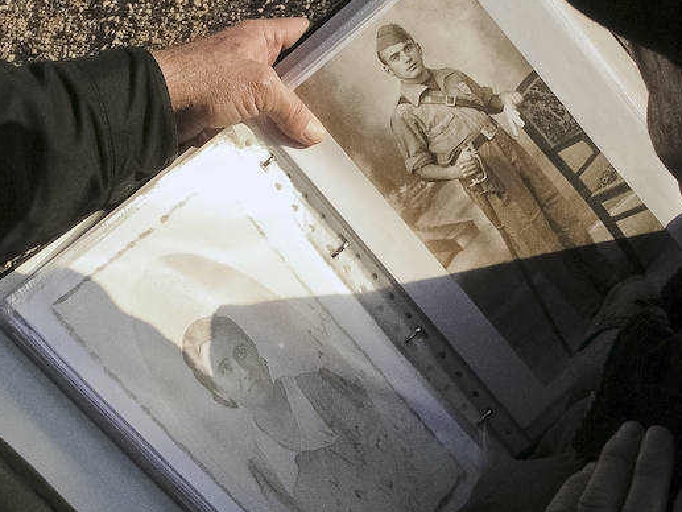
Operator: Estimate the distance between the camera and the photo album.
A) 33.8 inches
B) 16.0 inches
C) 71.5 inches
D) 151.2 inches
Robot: A
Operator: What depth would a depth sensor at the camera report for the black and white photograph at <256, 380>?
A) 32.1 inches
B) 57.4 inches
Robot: A
